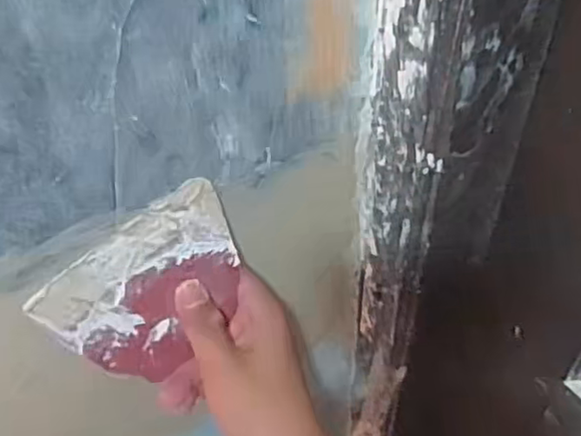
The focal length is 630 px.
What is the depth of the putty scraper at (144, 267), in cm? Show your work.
Edges: (35, 321), (212, 184)
Real size: about 13.4 cm
Size in the image = sqrt((212 - 35)^2 + (321 - 184)^2) = 224 px
Distance = focal length * real size / size in the image = 630 * 13.4 / 224 = 37.7 cm
